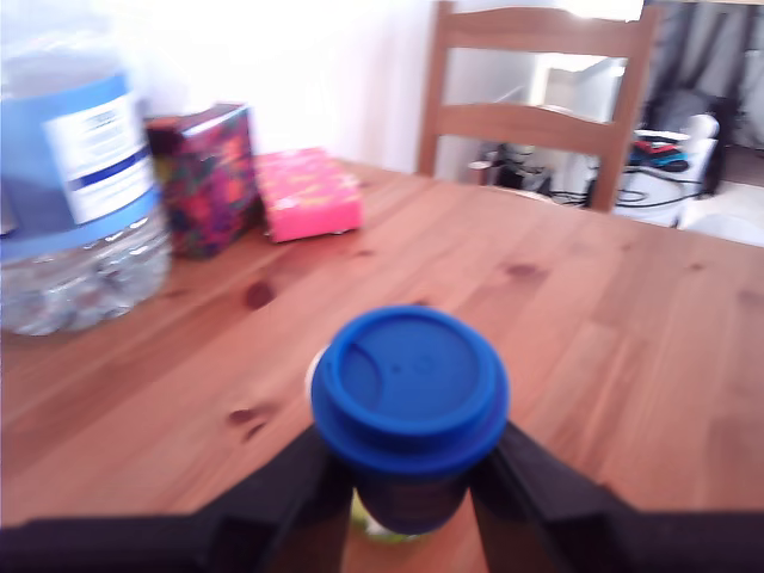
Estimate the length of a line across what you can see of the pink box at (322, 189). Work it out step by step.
Actual size ≈ 9.7 cm
Endpoints: (262, 199), (357, 184)
Size in pixels = √((357 - 262)² + (199 - 184)²) = 96 px
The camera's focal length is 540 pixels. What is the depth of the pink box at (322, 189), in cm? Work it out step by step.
Distance = focal length · actual size / size in pixels = 540 · 9.7 / 96 = 54.6 cm
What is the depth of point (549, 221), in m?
0.558
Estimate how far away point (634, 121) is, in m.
0.758
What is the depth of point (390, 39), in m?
0.879
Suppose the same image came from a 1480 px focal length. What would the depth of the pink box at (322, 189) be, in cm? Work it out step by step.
Distance = focal length · actual size / size in pixels = 1480 · 9.7 / 96 = 149.5 cm
